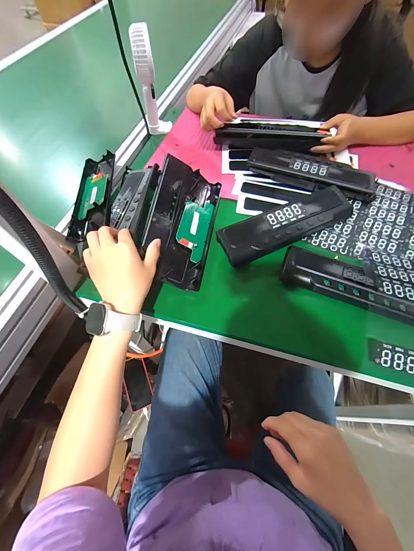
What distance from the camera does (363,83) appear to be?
0.567 metres

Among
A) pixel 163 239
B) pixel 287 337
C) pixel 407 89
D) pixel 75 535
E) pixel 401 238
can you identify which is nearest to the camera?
pixel 75 535

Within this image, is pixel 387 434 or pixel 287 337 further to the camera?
pixel 387 434

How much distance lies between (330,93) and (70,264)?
72.2 cm

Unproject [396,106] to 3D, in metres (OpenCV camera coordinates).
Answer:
(0.473, -0.423, 0.596)

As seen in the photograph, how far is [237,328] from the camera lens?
1.199ft

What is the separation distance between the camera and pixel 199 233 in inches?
17.08

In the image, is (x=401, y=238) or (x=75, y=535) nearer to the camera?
(x=75, y=535)

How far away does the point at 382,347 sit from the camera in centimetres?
33.0

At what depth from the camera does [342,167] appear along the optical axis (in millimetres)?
483

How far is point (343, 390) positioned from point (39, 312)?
3.471 feet

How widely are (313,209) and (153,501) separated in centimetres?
55.9

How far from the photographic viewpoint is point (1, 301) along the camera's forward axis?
39.1 cm

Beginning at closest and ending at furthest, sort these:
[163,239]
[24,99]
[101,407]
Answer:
[101,407] < [163,239] < [24,99]

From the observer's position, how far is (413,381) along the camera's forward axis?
0.316 meters

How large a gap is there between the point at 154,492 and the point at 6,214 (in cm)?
48.3

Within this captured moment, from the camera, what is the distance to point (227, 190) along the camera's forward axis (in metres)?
0.497

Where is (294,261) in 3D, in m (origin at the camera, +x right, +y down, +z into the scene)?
(0.144, -0.024, 0.390)

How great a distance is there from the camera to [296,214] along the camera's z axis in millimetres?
422

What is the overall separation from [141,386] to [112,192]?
63.3 centimetres

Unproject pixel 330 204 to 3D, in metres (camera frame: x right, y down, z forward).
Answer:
(0.221, -0.126, 0.426)

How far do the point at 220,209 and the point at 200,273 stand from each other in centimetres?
16.2

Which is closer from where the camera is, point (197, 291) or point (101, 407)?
point (101, 407)
